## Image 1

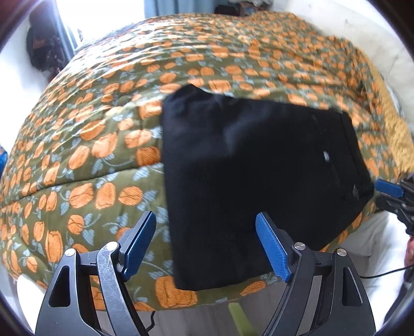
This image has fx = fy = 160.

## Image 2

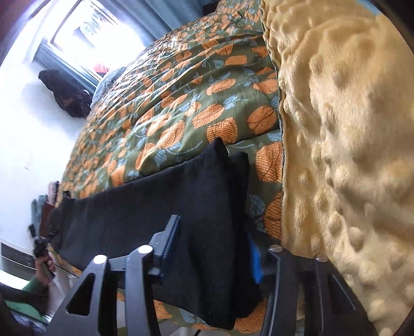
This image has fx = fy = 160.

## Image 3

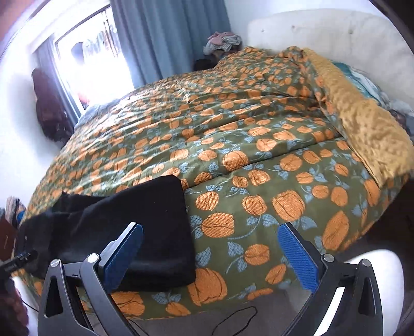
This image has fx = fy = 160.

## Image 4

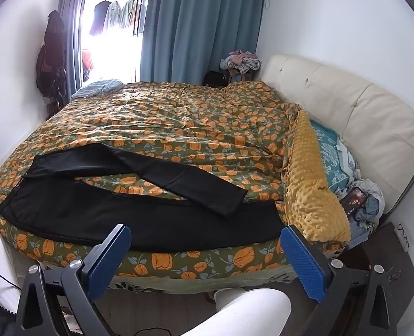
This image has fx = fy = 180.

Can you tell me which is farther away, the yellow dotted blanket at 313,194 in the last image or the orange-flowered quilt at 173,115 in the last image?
The orange-flowered quilt
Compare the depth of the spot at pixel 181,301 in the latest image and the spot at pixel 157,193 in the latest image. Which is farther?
The spot at pixel 181,301 in the latest image
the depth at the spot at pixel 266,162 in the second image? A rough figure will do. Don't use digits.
Twelve centimetres
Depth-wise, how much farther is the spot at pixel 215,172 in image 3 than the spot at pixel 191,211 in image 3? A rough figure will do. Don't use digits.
Five centimetres
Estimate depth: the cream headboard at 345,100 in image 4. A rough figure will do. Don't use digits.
Sixty-five centimetres
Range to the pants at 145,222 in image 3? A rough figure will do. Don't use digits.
Twenty-five centimetres
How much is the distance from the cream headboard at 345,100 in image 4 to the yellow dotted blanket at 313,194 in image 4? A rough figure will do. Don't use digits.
Sixty-five centimetres
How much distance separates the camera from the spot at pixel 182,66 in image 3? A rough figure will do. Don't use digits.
One hundred ninety-five centimetres
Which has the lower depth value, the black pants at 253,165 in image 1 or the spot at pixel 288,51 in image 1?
The black pants at 253,165 in image 1
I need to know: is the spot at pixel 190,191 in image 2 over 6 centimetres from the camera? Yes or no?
Yes
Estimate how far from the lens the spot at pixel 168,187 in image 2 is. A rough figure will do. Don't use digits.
Sixteen centimetres
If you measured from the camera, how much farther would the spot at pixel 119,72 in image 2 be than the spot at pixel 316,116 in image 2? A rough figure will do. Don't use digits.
One hundred twelve centimetres
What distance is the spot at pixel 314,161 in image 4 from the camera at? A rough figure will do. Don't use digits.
Fifty-two centimetres
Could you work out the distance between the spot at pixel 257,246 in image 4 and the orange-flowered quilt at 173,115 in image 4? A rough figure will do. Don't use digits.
Eighty-six centimetres
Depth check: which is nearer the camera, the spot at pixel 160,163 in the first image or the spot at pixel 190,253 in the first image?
The spot at pixel 190,253 in the first image
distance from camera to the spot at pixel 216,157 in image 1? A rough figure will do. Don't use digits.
Twenty centimetres
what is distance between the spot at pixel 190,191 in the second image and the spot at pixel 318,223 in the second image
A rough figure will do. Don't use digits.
Ten centimetres
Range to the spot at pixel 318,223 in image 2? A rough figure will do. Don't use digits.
Eight centimetres
